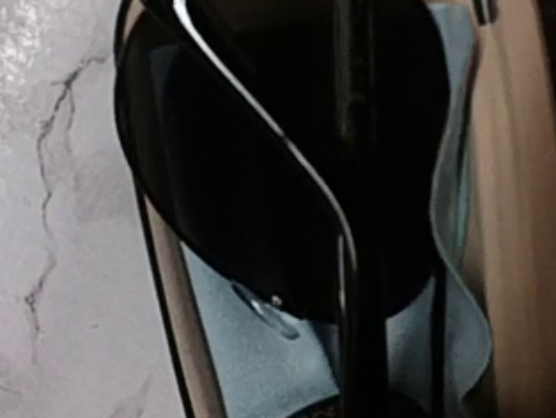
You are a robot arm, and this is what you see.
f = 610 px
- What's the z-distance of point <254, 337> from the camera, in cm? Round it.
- roughly 10cm
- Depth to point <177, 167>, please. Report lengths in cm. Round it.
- roughly 9cm
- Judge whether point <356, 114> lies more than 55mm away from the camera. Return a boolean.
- true
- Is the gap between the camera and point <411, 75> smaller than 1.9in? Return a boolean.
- false
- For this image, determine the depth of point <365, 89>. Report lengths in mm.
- roughly 81mm
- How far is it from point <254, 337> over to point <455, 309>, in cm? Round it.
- roughly 3cm
